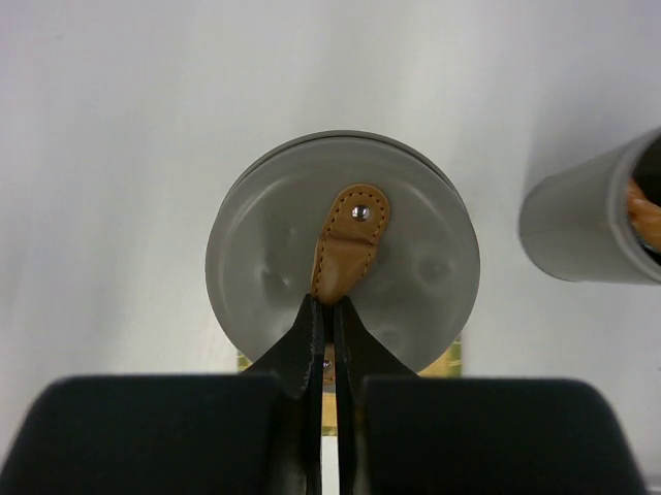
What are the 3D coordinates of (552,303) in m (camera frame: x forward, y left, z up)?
(0.381, -0.206, -0.049)

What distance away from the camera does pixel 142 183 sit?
41.1 centimetres

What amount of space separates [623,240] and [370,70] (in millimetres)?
274

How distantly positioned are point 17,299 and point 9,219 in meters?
0.09

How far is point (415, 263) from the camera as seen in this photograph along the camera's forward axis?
14.3cm

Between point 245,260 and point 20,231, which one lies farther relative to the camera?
point 20,231

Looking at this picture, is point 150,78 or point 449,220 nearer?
point 449,220

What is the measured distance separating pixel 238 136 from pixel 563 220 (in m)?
0.30

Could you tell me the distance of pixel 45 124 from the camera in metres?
0.42

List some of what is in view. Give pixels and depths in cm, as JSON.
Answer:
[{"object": "lunch box", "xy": [584, 222], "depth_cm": 27.6}, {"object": "shallow round grey lid", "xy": [413, 268], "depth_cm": 14.4}]

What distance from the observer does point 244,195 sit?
5.54 inches

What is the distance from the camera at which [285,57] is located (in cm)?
40.7

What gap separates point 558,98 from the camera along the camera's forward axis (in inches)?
15.26

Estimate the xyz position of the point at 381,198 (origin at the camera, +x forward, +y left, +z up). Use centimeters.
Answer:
(13.3, -1.5, 1.8)

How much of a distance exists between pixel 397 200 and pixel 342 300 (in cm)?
3.8

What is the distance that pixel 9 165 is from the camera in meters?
0.42

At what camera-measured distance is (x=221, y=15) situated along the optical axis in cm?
41.3

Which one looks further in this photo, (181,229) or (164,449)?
(181,229)
